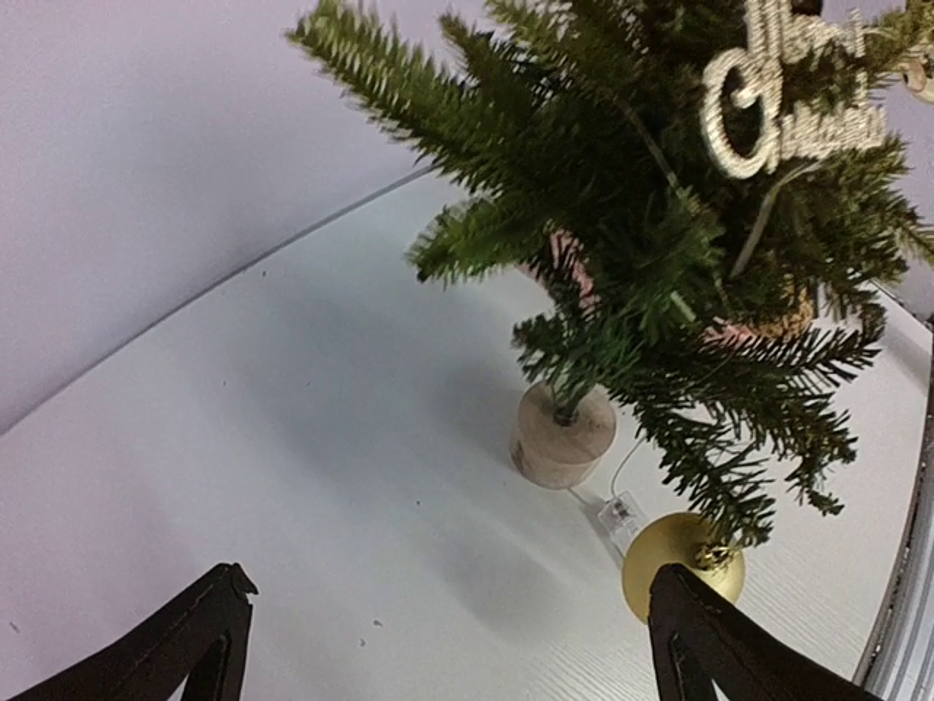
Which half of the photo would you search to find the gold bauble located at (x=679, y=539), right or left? right
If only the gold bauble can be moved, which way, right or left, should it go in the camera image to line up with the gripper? left
